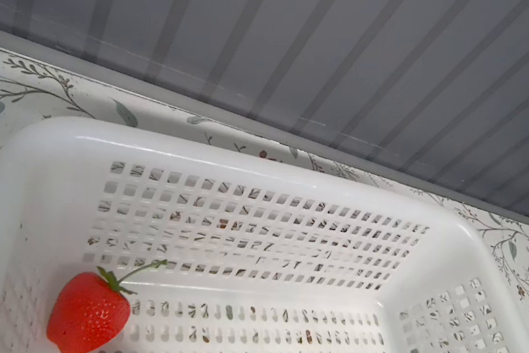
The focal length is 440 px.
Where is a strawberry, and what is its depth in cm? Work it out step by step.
Pixel: (91, 307)
Endpoints: (72, 278), (128, 316)
Size in the image = √((128 - 72)² + (316 - 278)²) = 68 px
Real size ≈ 3.8 cm
Depth = focal length × real size / size in the image = 440 × 3.8 / 68 = 24.6 cm
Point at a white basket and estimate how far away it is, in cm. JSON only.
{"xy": [323, 329], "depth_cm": 36.2}
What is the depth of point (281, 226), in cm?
30.7
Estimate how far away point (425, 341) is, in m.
0.372
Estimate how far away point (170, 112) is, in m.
0.406
